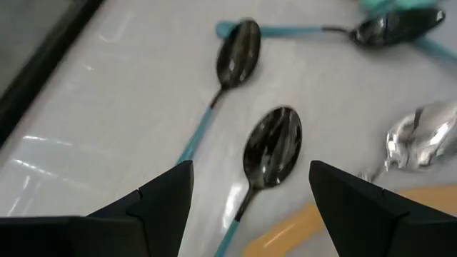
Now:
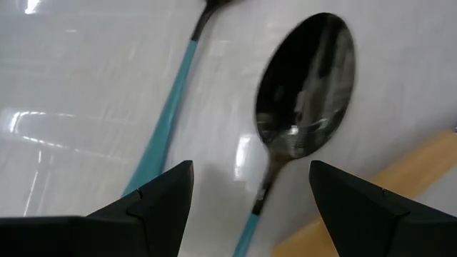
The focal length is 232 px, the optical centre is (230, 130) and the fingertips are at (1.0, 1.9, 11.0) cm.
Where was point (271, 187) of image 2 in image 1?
[247, 205]
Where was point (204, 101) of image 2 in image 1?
[211, 147]
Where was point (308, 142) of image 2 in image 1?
[273, 179]
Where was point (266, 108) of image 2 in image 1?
[250, 156]
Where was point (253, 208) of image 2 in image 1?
[235, 217]
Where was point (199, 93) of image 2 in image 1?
[209, 141]
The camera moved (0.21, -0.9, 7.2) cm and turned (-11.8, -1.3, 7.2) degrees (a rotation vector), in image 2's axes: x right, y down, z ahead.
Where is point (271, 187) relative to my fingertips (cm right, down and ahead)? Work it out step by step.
In image 1: (247, 205)
Lens distortion: small
Without the rotation = (247, 205) rotated by (11.8, 1.3, -7.2) degrees = (257, 152)
Disparity in y = 152 − 187 = -35 px
Pixels from centre = 152 − 130 = 22 px
Depth = (focal length × move down − pixels from centre × move ahead) ÷ disparity = (232 × (-0.9) − 22 × 7.2) ÷ (-35) = (-208.8 − 158.4) ÷ (-35) = -367.2 ÷ (-35) = 10.5 cm
Right of the camera = (x − centre x) × depth ÷ focal length = (271 − 230) × 10.5 ÷ 232 = 1.9 cm
Down from the camera = (y − centre y) × depth ÷ focal length = (187 − 130) × 10.5 ÷ 232 = 2.6 cm
Offset = (right, down, depth) − fingertips = (1.9, 2.6, 10.5) − (1.0, 1.9, 11.0) = (0.9, 0.7, -0.5) cm
Would closing now pinch that exact spot? yes
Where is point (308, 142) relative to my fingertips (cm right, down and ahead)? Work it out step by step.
In image 1: (273, 179)
Lens distortion: small
Without the rotation = (273, 179) rotated by (11.8, 1.3, -7.2) degrees = (280, 125)
Disparity in x = 280 − 308 = -28 px
Pixels from centre = 280 − 230 = 50 px
Depth = (focal length × move right − pixels from centre × move ahead) ÷ disparity = (232 × 0.21 − 50 × 7.2) ÷ (-28) = (48.72 − 360) ÷ (-28) = -311.28 ÷ (-28) = 11.1 cm
Right of the camera = (x − centre x) × depth ÷ focal length = (308 − 230) × 11.1 ÷ 232 = 3.7 cm
Down from the camera = (y − centre y) × depth ÷ focal length = (142 − 130) × 11.1 ÷ 232 = 0.6 cm
Offset = (right, down, depth) − fingertips = (3.7, 0.6, 11.1) − (1.0, 1.9, 11.0) = (2.7, -1.3, 0.1) cm
Would closing now pinch that exact spot? maybe
